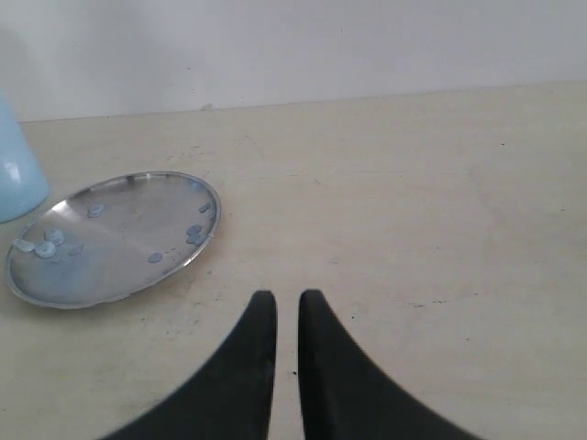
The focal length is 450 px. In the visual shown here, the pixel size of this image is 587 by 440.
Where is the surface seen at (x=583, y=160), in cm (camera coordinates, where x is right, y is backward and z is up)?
(30.0, -47.0, 4.1)

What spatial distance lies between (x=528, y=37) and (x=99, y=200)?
57.0 cm

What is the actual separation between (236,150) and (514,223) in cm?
33.5

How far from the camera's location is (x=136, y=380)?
315 mm

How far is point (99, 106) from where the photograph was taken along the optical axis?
71.5 centimetres

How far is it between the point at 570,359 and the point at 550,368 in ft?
0.051

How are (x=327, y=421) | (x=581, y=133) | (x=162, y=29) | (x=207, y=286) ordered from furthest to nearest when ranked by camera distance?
1. (x=162, y=29)
2. (x=581, y=133)
3. (x=207, y=286)
4. (x=327, y=421)

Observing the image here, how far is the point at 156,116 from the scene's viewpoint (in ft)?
2.331

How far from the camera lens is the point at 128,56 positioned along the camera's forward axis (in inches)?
25.92

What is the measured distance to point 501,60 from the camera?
61.4 centimetres

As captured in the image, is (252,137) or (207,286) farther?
(252,137)

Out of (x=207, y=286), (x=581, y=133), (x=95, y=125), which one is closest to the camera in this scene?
(x=207, y=286)

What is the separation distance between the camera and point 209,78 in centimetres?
66.9

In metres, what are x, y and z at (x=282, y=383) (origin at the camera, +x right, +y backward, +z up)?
(-0.002, -0.102, -0.041)

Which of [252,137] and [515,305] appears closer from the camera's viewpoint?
[515,305]

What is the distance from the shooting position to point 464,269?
36.3cm

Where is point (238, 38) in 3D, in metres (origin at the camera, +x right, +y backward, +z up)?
(-0.074, -0.627, 0.225)

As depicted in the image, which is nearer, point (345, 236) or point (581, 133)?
point (345, 236)

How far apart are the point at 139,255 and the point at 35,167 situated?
0.203m

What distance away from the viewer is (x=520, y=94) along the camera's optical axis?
614 mm

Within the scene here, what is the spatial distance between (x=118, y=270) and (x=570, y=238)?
1.292 ft

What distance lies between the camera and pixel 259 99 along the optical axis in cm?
68.3

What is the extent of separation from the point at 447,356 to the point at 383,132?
333 mm
